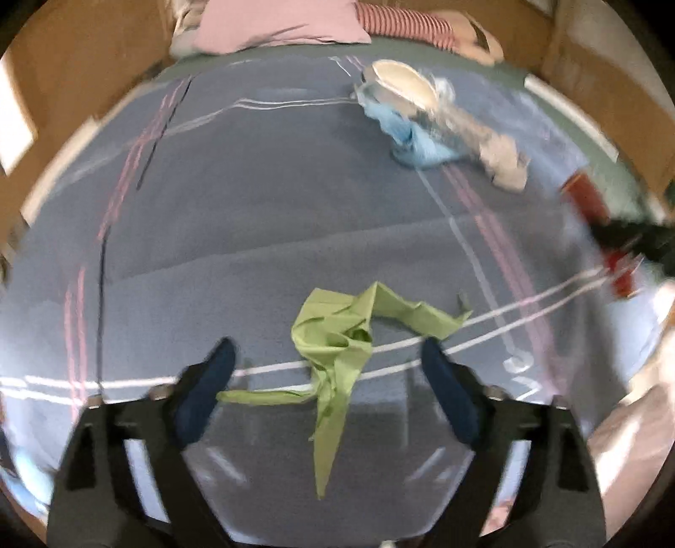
Between the spot at (384, 252) and the spot at (197, 474), the nearer to the camera turns out to be the spot at (197, 474).
Ranking the spot at (172, 288) and the spot at (521, 197) by depth, the farther comes out as the spot at (521, 197).
From the viewpoint of this photo, the spot at (326, 186) is 0.201 m away.
